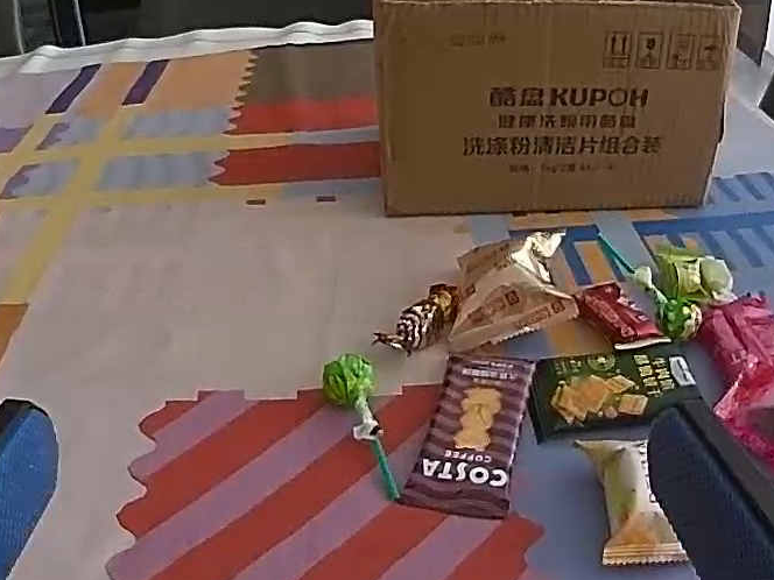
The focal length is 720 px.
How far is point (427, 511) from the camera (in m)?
0.28
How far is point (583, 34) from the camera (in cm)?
40.5
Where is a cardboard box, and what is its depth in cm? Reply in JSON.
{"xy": [537, 80], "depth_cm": 42.3}
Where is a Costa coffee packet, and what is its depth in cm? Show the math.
Position in the image: (466, 459)
Edges: (428, 427), (518, 443)
Span in pixels = √((518 - 428)² + (443 - 427)²) = 91 px
Actual span ≈ 4.1 cm
Distance = focal length × actual span / span in pixels = 720 × 4.1 / 91 = 32.4 cm
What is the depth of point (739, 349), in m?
0.33
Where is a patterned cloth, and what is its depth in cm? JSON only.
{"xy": [149, 248], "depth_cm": 46.9}
